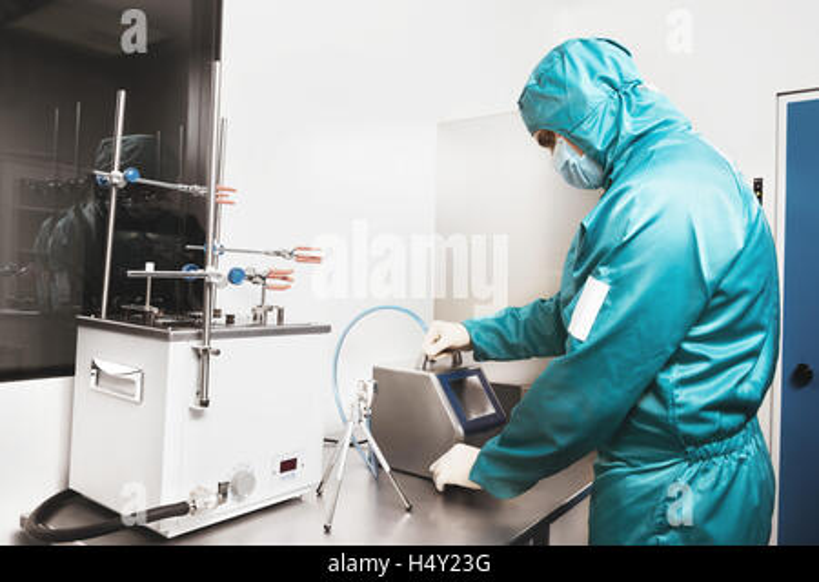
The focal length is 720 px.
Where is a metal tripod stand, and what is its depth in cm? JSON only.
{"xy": [344, 446], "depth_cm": 121.9}
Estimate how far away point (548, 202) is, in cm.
186.2
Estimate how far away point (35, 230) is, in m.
1.184
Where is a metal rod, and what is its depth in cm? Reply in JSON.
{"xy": [208, 242], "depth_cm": 106.0}
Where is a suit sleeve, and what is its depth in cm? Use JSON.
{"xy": [601, 355], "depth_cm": 106.7}
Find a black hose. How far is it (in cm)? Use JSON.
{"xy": [91, 530], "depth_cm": 97.0}
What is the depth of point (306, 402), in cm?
119.3
